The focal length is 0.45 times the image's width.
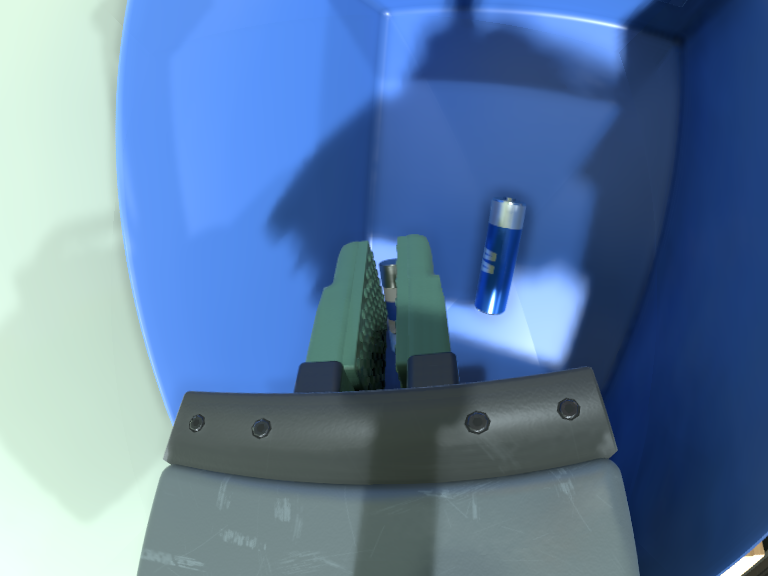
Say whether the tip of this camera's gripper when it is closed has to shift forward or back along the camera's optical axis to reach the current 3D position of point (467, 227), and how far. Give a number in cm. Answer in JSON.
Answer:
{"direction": "forward", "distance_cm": 2.2}

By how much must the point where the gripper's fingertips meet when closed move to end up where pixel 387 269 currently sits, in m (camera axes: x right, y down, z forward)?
(-0.002, -0.003, 0.000)

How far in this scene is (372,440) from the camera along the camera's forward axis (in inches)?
2.36

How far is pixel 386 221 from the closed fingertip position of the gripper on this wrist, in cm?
5.0

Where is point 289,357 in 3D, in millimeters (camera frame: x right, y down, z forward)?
(-41, 30, 145)

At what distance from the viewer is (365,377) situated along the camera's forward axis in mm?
91

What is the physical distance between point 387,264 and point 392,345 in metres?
0.035

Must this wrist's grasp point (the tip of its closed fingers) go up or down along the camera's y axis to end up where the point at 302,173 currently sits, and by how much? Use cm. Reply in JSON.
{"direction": "up", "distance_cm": 3.9}

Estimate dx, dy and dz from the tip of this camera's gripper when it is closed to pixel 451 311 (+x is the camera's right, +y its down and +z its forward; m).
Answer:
(0.031, 0.016, 0.040)

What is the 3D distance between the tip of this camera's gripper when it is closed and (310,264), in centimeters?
3.6

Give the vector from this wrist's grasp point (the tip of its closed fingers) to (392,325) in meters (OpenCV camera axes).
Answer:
(0.000, 0.019, 0.008)

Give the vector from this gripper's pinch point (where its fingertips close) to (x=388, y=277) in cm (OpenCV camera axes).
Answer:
(-0.1, 0.0, 0.1)

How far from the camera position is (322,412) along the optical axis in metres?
0.066

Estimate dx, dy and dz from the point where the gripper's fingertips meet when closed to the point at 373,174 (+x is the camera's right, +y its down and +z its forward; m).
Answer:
(-0.008, -0.052, 0.034)

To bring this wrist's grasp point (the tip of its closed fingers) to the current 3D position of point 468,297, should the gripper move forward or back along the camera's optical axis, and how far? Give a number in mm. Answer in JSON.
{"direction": "forward", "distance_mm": 33}

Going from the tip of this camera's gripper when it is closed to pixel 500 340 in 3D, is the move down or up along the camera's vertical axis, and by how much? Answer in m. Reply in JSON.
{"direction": "down", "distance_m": 0.030}

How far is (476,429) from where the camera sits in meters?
0.058

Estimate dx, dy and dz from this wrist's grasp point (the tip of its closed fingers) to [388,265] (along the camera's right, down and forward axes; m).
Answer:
(-0.001, -0.005, -0.001)
